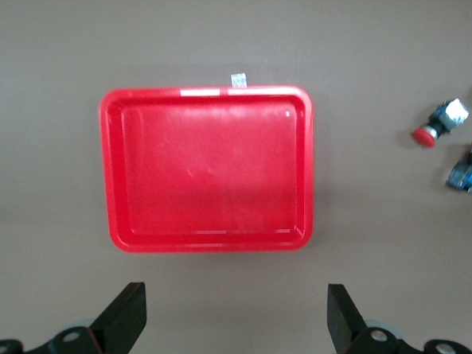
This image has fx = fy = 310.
Estimate how far the red tray at (x=209, y=165) sits to the left or right of the gripper tips. I need it in m.
left by 0.069
Robot self-check: advance 0.76 m in gripper direction; still short of the red tray at (x=209, y=165)? Answer yes or no.
No.
which way in the cam pic up or down so the jaws face the red tray at (x=209, y=165)
up
